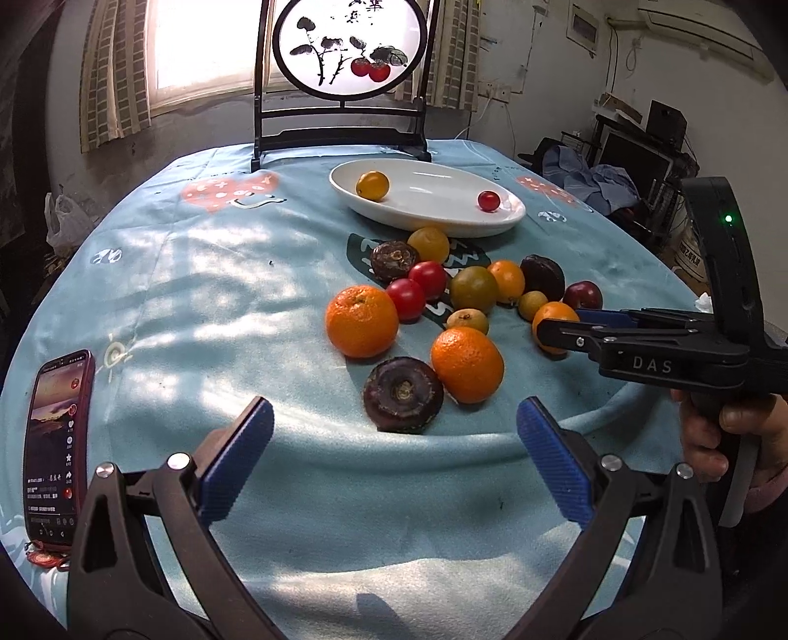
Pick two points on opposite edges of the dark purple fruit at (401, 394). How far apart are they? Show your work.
Actual span ≈ 4.2 cm
Endpoints: (362, 391), (443, 398)
Span in the image = √((443 - 362)² + (398 - 391)²) = 81 px
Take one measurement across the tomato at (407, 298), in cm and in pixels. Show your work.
Actual span ≈ 3.1 cm
Endpoints: (398, 279), (417, 317)
Span in the image = √((417 - 398)² + (317 - 279)²) = 42 px
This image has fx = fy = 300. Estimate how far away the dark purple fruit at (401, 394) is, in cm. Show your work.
Distance = focal length · actual span / span in the image = 300 · 4.2 / 81 = 15.6 cm
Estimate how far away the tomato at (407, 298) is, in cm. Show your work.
Distance = focal length · actual span / span in the image = 300 · 3.1 / 42 = 22.1 cm
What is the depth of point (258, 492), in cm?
11.8
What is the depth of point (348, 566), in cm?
9.7
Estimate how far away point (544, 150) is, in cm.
111.2
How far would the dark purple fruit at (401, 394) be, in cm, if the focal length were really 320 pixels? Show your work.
Distance = focal length · actual span / span in the image = 320 · 4.2 / 81 = 16.6 cm
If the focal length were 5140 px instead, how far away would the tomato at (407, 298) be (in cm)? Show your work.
Distance = focal length · actual span / span in the image = 5140 · 3.1 / 42 = 379.4 cm
